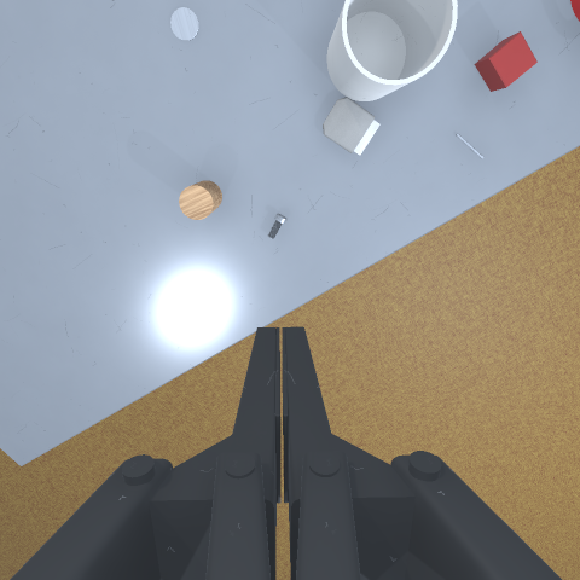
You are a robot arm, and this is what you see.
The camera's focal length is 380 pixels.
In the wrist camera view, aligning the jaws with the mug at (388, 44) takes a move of 3.9 inches to the right and 6.1 inches up.
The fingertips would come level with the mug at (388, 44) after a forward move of 11.5 inches.
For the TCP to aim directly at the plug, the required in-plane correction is 2.6 inches to the right and 3.4 inches up.
